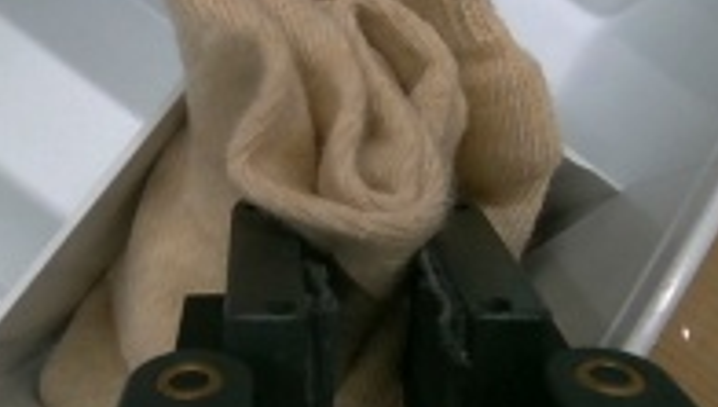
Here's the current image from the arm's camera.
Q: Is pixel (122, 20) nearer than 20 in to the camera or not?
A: yes
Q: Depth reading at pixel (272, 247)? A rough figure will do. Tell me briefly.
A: Roughly 3 in.
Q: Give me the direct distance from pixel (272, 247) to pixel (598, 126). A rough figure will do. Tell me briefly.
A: Close to 4 in.
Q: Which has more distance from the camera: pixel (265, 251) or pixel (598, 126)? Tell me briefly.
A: Looks like pixel (598, 126).
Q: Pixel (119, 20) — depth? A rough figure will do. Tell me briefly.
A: Somewhere near 6 in.
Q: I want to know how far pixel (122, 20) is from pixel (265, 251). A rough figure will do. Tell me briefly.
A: ~4 in
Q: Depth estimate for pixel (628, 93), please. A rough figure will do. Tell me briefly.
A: Somewhere near 6 in.
